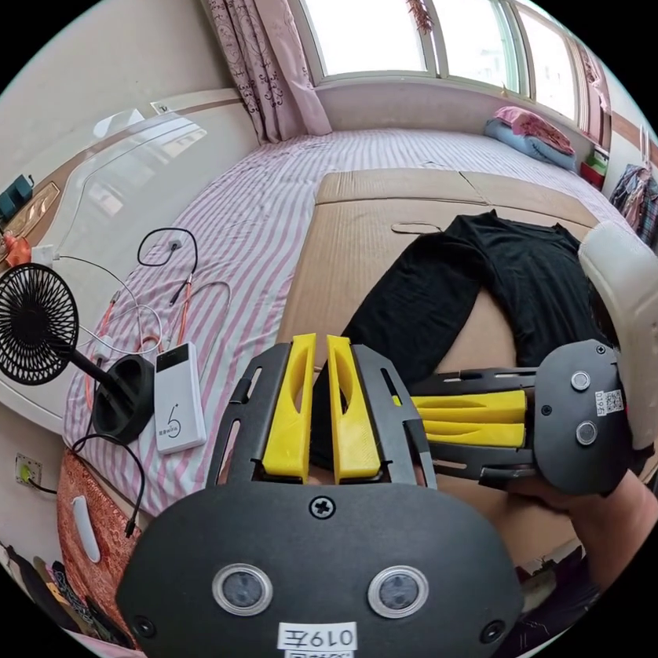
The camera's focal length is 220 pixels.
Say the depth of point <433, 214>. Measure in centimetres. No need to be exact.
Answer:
It's 57 cm away.
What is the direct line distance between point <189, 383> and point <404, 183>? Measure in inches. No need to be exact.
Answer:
They're about 37 in apart.
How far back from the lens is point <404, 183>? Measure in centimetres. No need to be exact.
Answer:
Roughly 71 cm.
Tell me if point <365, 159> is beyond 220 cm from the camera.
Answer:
no
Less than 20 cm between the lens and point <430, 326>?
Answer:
no
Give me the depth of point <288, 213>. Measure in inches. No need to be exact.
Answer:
Its depth is about 28 in.
